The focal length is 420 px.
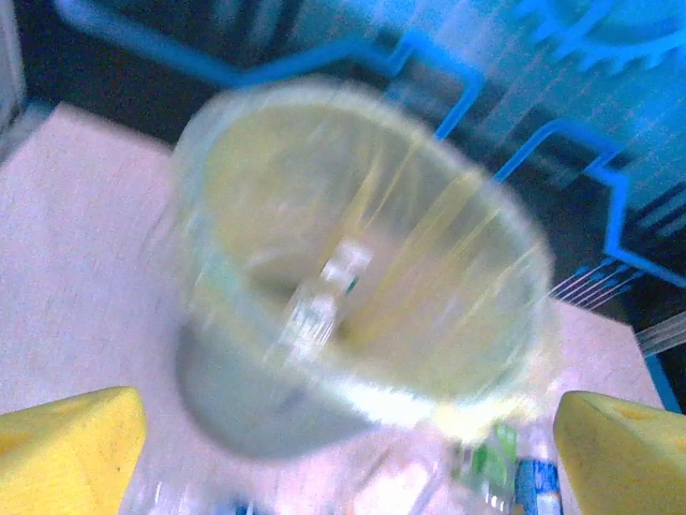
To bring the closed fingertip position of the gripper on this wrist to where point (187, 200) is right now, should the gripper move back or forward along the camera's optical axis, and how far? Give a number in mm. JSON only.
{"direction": "forward", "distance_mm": 128}

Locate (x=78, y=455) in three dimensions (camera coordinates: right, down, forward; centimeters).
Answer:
(-4.7, 3.5, 7.3)

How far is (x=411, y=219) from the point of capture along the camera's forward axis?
42.0cm

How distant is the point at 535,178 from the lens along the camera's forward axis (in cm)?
60.3

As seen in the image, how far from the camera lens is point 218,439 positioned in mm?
406

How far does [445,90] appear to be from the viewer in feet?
1.686

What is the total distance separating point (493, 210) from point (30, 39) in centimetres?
57.3

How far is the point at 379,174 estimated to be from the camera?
40.1 cm

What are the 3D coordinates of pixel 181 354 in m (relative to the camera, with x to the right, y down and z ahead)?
(-0.171, 0.103, 0.440)

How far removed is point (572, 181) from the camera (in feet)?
1.974

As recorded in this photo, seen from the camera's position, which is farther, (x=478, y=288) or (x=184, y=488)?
(x=184, y=488)

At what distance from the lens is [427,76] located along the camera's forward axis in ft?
1.646

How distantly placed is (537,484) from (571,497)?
4.91 inches

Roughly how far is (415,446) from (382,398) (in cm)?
35.0

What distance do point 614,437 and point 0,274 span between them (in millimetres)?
530

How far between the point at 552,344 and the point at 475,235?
12.6 cm

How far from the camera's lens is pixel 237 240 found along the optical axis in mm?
424

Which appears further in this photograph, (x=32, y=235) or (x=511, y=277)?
(x=32, y=235)

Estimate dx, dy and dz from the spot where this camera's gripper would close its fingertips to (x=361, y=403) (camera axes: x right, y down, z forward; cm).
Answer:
(0.8, 3.7, 11.0)

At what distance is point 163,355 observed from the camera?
0.445 metres

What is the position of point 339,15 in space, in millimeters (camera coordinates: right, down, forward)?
(-4, -266, 456)

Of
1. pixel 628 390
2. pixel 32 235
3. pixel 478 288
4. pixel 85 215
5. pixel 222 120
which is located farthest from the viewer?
pixel 628 390

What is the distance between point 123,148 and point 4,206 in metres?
0.166

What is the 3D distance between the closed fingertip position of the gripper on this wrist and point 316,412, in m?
0.177

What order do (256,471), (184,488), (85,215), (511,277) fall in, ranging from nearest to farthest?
(511,277) < (184,488) < (256,471) < (85,215)

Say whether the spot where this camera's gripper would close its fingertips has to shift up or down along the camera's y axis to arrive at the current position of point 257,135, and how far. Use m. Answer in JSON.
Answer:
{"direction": "up", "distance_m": 0.128}

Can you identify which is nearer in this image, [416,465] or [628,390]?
[416,465]
